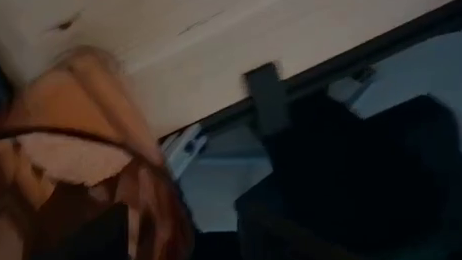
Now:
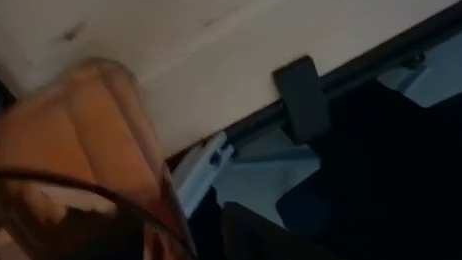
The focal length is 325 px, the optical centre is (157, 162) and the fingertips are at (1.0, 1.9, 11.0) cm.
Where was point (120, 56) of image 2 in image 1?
[110, 47]
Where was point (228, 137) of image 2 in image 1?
[202, 128]
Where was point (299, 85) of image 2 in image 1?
[266, 85]
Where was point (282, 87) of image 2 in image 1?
[252, 86]
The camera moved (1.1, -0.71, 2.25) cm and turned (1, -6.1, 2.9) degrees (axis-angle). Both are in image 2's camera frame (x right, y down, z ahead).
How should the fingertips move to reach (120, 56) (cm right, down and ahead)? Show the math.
Match in image 1: (110, 47)
Lens distortion: small
Without the rotation = (110, 47) rotated by (-1, 6.1, -2.9) degrees = (140, 56)
Shift in x = 140 - 120 = 20 px
Pixels from centre = 140 - 157 = -17 px
Depth = (focal length * move right - pixels from centre * move ahead) / shift = (325 * 1.1 - (-17) * 2.25) / 20 = (357.5 - (-38.25)) / 20 = 395.75 / 20 = 19.8 cm
Right of the camera = (x - centre x) * depth / focal length = (120 - 157) * 19.8 / 325 = -2.3 cm
Down from the camera = (y - centre y) * depth / focal length = (56 - 162) * 19.8 / 325 = -6.5 cm
From the fingertips = (right, down, depth) - fingertips = (-2.3, -6.5, 19.8) - (1.0, 1.9, 11.0) = (-3.3, -8.4, 8.8) cm
Between the fingers? no
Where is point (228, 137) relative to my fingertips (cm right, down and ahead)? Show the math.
Match in image 1: (202, 128)
Lens distortion: small
Without the rotation = (202, 128) rotated by (-1, 6.1, -2.9) degrees = (236, 130)
Shift in x = 236 - 228 = 8 px, too small to triangulate
Estimated depth ≈ 23.0 cm
Right of the camera = (x - centre x) * depth / focal length = (228 - 157) * 23.0 / 325 = 5.0 cm
Down from the camera = (y - centre y) * depth / focal length = (137 - 162) * 23.0 / 325 = -1.8 cm
From the fingertips = (right, down, depth) - fingertips = (5.0, -1.8, 23.0) - (1.0, 1.9, 11.0) = (4.0, -3.7, 12.0) cm
Between the fingers? no
